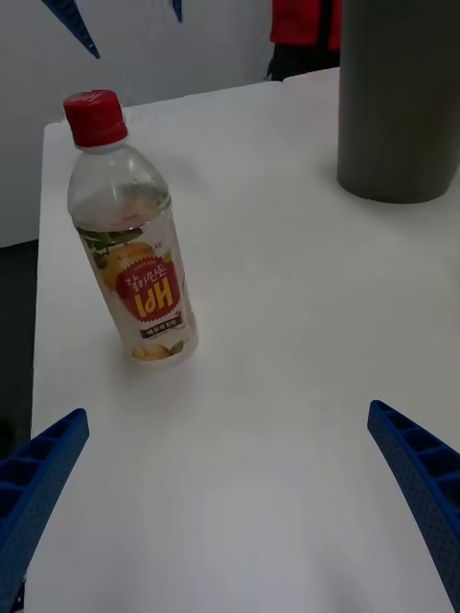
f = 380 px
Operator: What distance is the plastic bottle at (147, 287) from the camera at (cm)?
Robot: Relative to the camera, the plastic bottle at (147, 287) sits at a depth of 26.5 cm.
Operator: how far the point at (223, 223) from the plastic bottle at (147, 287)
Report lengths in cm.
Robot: The direct distance between the point at (223, 223) and the plastic bottle at (147, 287) works out to 24.7 cm.
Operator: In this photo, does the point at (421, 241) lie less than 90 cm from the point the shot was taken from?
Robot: Yes
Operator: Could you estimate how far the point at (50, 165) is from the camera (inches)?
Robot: The camera is separated from the point at (50, 165) by 26.7 in.
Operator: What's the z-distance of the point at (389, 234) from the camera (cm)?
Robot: The distance between the lens and the point at (389, 234) is 45.1 cm.
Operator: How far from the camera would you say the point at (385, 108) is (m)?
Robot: The camera is separated from the point at (385, 108) by 0.420 m.
